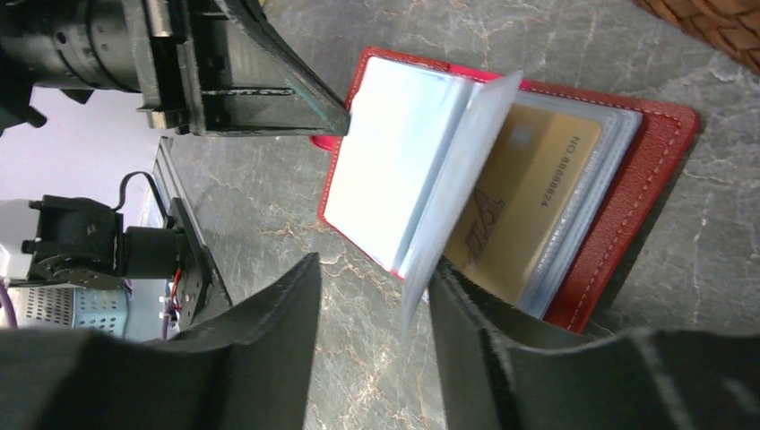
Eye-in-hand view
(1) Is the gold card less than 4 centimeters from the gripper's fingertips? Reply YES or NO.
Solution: NO
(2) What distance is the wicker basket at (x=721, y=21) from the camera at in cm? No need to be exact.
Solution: around 9 centimeters
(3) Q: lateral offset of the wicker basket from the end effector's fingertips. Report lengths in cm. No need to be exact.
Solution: right by 8 centimeters
